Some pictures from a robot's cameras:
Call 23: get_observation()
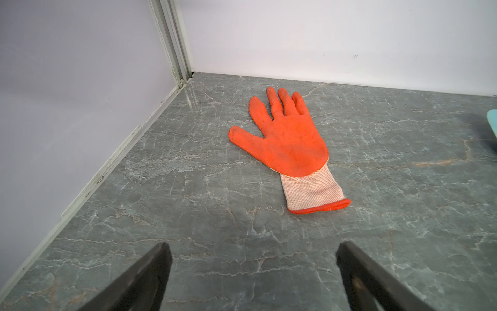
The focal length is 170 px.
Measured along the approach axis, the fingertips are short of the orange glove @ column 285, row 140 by 17.6 cm.
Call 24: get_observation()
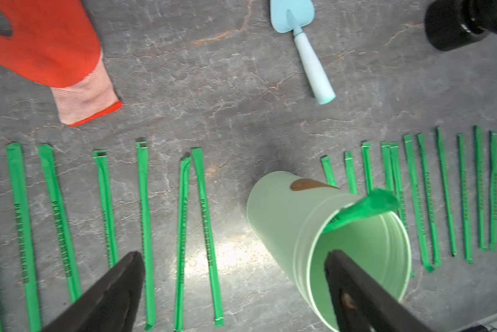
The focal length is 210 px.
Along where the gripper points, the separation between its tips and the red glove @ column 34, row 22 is 21.5 cm.
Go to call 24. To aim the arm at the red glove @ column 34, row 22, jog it 22.7 cm left and 9.4 cm up.
